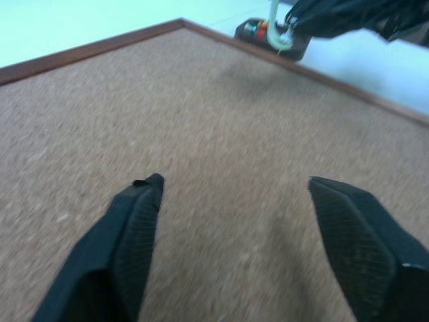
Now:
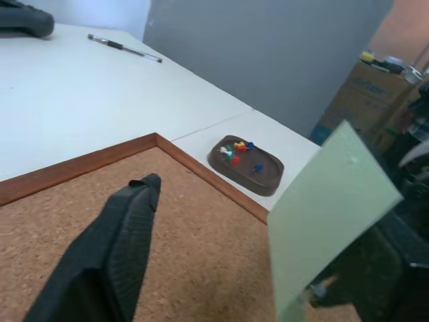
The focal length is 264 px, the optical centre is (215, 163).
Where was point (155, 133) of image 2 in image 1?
[180, 18]
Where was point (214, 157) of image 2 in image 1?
[240, 32]
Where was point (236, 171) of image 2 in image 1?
[262, 41]
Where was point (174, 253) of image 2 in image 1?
[214, 86]
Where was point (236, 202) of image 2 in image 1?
[264, 58]
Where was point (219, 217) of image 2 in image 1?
[250, 66]
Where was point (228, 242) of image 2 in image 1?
[260, 80]
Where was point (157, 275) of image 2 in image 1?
[202, 97]
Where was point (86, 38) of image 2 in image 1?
out of view
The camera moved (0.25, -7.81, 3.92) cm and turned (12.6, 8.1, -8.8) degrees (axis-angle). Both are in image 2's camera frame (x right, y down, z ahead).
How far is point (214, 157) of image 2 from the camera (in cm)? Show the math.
Match in image 1: (240, 32)
Lens distortion: small
Corrected for the turn = (240, 32) rotated by (-12.6, -8.1, 8.8) degrees = (216, 101)
Parallax in y = 101 - 157 = -56 px
Pixels from centre = 101 - 163 = -62 px
Depth = (focal length * move down - pixels from centre * move ahead) / parallax = (264 * (-7.81) - (-62) * 3.92) / (-56) = (-2061.84 - (-243.04)) / (-56) = -1818.8 / (-56) = 32.5 cm
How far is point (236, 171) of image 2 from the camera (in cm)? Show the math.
Match in image 1: (262, 41)
Lens distortion: small
Corrected for the turn = (262, 41) rotated by (-12.6, -8.1, 8.8) degrees = (235, 112)
Parallax in y = 112 - 171 = -59 px
Pixels from centre = 112 - 163 = -51 px
Depth = (focal length * move down - pixels from centre * move ahead) / parallax = (264 * (-7.81) - (-51) * 3.92) / (-59) = (-2061.84 - (-199.92)) / (-59) = -1861.92 / (-59) = 31.6 cm
